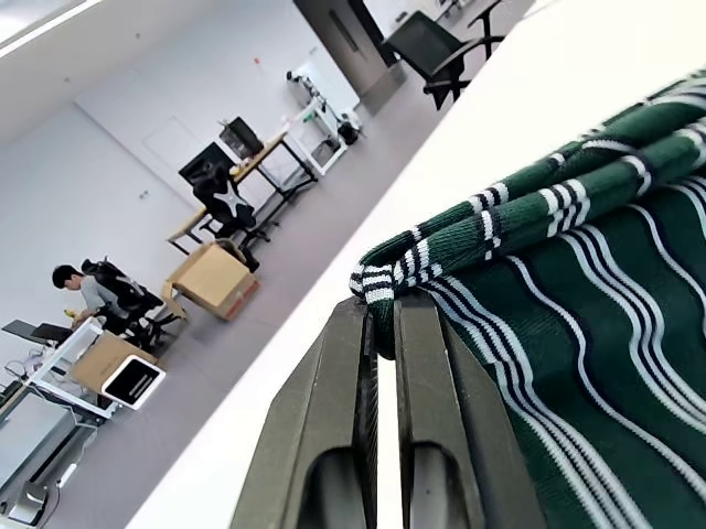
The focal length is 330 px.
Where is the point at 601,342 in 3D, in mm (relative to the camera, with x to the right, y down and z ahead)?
(79, 20, 112)

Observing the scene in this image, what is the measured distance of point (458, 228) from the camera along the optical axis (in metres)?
0.092

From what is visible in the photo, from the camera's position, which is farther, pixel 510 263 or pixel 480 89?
pixel 480 89

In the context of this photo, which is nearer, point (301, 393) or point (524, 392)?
point (301, 393)

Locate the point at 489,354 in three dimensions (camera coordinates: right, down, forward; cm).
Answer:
(3.9, 2.3, 10.6)

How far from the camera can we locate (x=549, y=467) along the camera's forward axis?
103 mm

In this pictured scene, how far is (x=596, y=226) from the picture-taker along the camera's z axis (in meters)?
0.108

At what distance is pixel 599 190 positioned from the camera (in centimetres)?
9.8

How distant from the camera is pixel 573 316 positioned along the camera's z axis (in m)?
0.111

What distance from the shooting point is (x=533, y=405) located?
10.9 cm

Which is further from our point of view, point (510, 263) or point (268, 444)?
point (510, 263)

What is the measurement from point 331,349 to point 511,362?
0.067 m

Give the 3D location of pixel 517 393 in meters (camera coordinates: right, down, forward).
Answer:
(0.050, 0.036, 0.109)

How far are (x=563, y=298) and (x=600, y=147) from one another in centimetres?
4.8

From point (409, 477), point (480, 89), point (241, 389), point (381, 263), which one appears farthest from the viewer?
point (480, 89)

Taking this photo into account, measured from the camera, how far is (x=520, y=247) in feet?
0.324

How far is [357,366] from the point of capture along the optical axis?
0.215ft

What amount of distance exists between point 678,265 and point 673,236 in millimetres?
10

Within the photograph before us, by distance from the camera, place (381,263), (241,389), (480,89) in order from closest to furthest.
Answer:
(381,263), (241,389), (480,89)

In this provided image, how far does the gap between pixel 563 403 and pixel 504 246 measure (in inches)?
2.33

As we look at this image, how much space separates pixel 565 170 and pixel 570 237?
0.021 metres

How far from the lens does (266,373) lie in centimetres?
43.6
